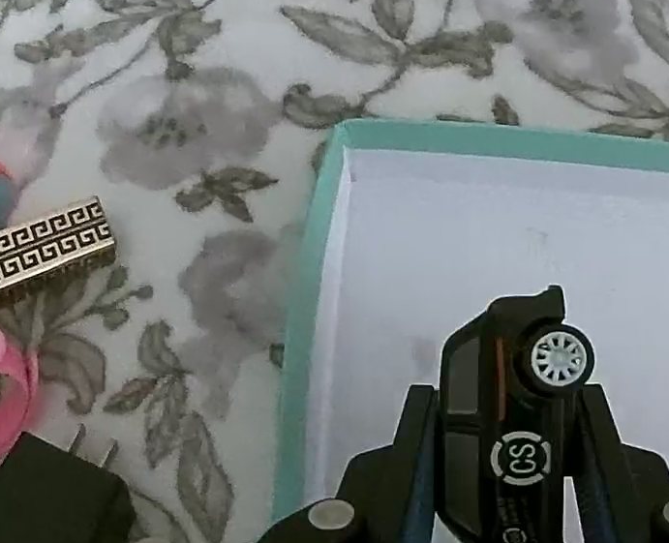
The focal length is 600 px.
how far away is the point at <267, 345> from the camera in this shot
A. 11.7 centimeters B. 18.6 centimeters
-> B
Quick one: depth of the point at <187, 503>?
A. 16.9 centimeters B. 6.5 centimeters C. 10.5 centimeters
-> A
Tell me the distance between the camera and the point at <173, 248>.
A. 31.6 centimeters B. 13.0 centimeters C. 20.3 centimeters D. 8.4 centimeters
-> C
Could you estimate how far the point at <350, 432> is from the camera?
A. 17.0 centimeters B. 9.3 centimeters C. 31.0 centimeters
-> A
